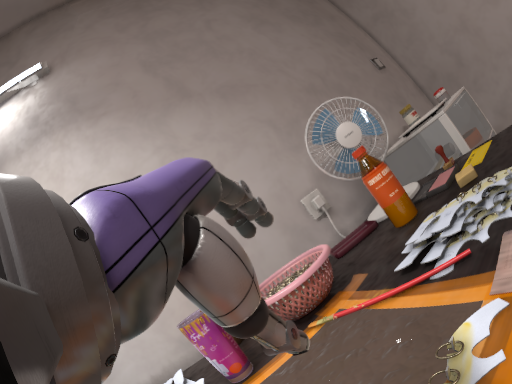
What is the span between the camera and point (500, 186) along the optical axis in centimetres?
28.3

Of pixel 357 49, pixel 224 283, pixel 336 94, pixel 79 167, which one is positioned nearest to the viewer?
pixel 224 283

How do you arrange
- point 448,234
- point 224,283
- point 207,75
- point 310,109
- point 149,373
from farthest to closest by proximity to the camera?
point 310,109
point 207,75
point 149,373
point 448,234
point 224,283

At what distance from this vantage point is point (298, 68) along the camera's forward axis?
1.11 meters

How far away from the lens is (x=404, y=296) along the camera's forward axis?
299mm

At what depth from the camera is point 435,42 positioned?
43.79 inches

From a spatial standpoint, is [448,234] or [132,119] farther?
[132,119]

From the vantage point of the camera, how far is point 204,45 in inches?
40.46

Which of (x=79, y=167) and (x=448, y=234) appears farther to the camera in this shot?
(x=79, y=167)

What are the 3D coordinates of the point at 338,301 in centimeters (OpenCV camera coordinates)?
(15.4, 20.5, 44.5)

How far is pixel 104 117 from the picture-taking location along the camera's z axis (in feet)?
2.63

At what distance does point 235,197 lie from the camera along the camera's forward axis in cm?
16.7

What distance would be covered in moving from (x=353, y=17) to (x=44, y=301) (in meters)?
2.00

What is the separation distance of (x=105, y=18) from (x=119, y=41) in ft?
0.83

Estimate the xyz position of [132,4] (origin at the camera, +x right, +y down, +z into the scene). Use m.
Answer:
(-0.662, -1.005, 1.044)

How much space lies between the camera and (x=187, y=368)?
1.938ft

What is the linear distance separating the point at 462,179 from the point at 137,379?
960mm

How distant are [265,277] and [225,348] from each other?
0.39 metres

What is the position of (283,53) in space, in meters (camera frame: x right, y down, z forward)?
(0.131, -0.660, 1.127)

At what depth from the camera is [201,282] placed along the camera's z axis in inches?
3.39

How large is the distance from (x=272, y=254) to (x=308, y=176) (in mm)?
309

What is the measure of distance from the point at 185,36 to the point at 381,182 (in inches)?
40.78

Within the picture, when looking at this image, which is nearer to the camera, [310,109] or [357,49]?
[310,109]
